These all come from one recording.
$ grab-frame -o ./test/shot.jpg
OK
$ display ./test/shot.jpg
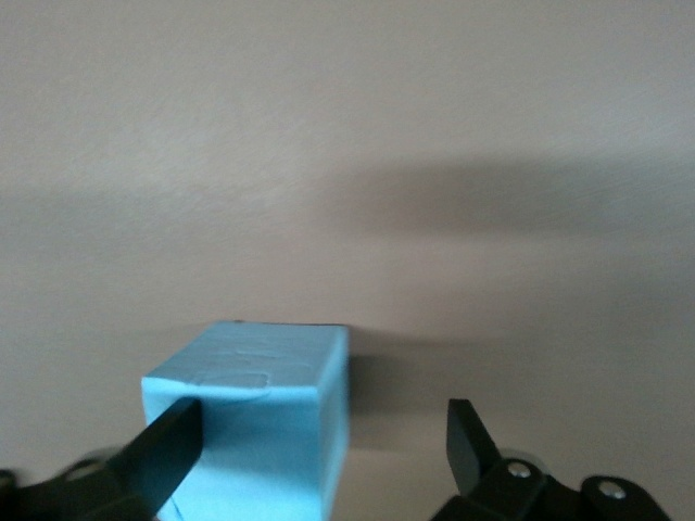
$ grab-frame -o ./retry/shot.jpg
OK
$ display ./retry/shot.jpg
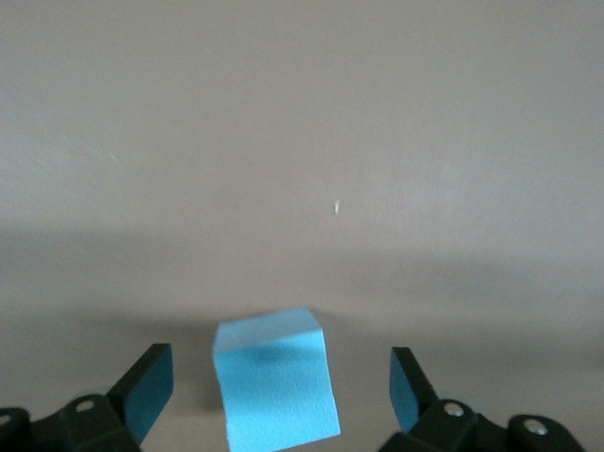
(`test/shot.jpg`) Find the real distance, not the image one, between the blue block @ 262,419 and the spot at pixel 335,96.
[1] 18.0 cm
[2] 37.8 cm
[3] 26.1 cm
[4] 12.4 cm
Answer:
4
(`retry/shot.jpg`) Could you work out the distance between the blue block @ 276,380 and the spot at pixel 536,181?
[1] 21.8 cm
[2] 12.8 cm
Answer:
1
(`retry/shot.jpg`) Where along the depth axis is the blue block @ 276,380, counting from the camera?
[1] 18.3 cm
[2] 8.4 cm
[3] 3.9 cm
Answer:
1
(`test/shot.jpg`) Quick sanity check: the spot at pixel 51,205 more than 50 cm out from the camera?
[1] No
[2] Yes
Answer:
1
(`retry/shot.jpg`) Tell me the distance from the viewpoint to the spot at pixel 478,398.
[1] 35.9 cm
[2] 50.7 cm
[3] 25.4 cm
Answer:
3
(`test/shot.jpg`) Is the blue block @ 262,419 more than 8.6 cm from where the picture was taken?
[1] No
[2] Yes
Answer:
2
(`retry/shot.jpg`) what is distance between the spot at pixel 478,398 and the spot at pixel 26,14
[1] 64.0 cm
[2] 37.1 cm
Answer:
2
